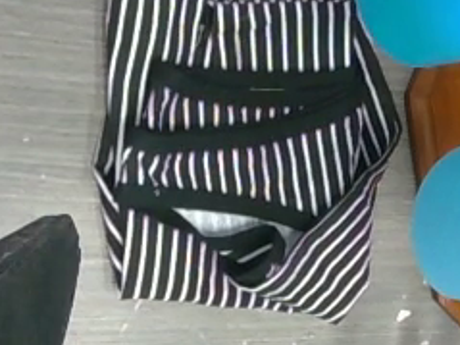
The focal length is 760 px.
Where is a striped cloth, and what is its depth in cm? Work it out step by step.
Pixel: (251, 135)
Opposite edges: (107, 112), (396, 144)
Size in the image = √((396 − 107)² + (144 − 112)²) = 291 px
Real size ≈ 18.3 cm
Distance from the camera = focal length × real size / size in the image = 760 × 18.3 / 291 = 47.8 cm
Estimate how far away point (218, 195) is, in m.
0.445
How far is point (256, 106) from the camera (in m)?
0.456
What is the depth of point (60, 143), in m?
0.425
